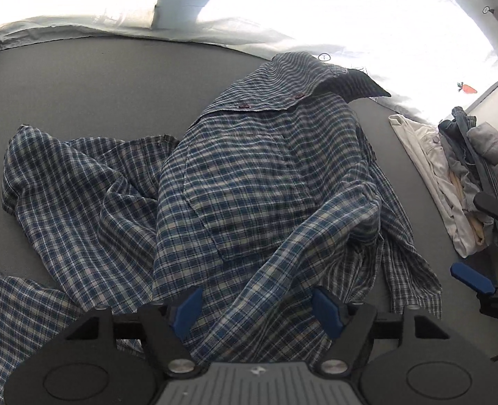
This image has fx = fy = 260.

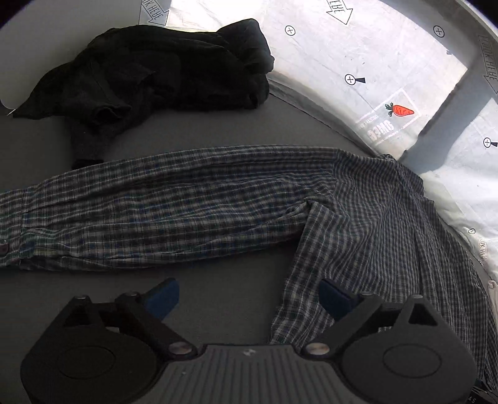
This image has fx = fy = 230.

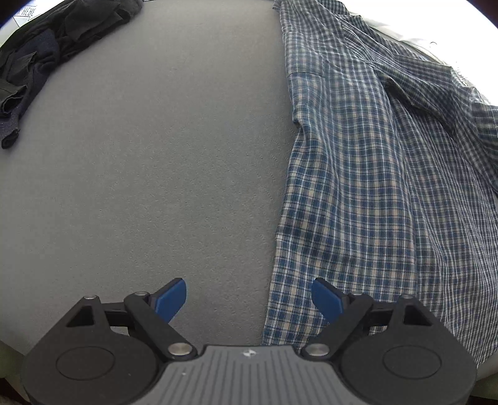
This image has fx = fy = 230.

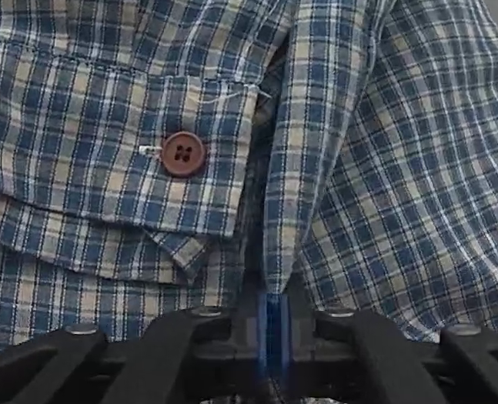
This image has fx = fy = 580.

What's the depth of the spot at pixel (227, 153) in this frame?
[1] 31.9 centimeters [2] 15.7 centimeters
2

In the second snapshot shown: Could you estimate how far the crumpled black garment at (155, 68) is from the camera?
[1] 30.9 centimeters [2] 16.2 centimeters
1

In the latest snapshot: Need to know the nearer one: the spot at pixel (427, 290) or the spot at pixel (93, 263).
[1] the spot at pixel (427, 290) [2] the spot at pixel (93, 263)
2

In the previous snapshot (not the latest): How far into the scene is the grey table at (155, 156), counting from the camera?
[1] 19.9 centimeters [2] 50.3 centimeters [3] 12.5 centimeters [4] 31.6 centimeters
1

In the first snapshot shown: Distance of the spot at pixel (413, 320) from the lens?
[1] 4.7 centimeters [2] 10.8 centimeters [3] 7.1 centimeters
3

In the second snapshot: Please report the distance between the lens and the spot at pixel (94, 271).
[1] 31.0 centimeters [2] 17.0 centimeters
2

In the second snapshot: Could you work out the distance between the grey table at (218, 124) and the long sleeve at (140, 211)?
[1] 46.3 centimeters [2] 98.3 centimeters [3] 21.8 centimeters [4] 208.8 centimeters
3

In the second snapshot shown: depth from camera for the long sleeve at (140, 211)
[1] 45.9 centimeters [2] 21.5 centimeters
2

